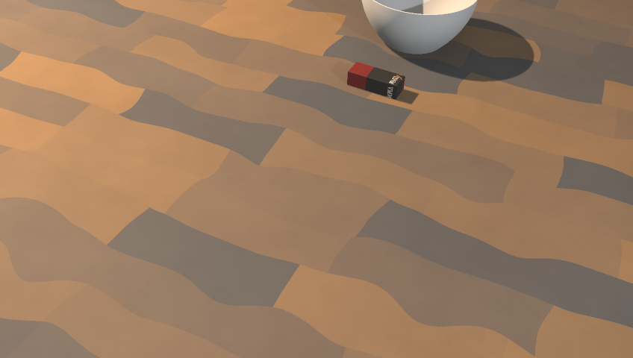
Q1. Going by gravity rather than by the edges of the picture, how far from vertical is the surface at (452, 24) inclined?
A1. 14°

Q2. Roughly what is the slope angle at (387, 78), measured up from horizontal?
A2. 2°

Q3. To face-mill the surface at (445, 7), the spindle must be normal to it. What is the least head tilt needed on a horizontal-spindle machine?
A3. 30°

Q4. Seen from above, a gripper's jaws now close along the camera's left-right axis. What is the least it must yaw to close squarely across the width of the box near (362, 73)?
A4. 64°

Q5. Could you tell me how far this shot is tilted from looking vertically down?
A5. 48°

